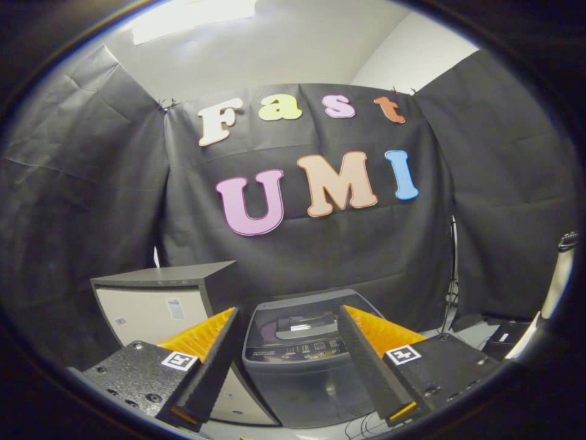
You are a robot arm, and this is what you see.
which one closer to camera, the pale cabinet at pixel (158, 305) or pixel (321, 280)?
pale cabinet at pixel (158, 305)
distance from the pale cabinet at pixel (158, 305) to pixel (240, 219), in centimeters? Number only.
56.4
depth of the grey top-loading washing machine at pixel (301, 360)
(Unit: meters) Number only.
0.318
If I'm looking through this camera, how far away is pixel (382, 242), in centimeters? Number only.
85.3
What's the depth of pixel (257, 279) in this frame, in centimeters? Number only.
81.9
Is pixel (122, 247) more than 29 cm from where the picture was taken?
Yes.
